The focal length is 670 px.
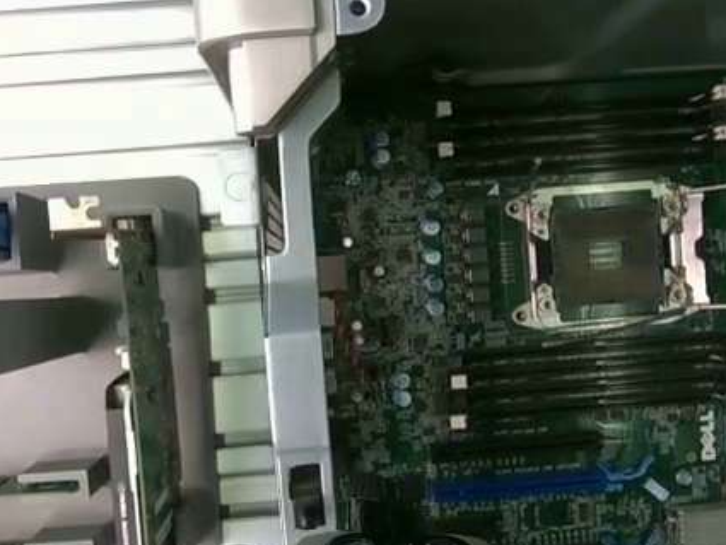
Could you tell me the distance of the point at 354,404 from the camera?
0.348 metres

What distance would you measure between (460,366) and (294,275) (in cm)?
14.7

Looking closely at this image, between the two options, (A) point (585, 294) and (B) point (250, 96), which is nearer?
(B) point (250, 96)

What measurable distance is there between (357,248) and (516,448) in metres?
0.133

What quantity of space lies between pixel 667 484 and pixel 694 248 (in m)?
0.126

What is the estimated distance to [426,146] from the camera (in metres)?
0.349

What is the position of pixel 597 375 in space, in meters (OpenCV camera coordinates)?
(0.123, 0.054, 0.353)

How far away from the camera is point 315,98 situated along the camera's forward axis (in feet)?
0.706

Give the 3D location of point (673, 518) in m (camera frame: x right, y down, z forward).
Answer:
(0.164, 0.130, 0.352)

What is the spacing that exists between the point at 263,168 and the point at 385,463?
0.194m

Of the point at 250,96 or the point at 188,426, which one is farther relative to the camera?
the point at 188,426

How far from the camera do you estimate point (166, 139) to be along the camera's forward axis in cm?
36.6

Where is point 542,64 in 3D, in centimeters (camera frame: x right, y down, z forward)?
(8.8, -10.2, 33.4)

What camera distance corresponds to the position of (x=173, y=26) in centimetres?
36.7

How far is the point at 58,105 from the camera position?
1.194ft

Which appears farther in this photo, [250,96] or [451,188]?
[451,188]

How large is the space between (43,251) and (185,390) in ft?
0.336

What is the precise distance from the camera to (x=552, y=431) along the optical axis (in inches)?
13.90

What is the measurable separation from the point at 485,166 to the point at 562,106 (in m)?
0.051

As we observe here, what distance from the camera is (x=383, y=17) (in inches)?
8.07

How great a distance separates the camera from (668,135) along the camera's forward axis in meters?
0.354
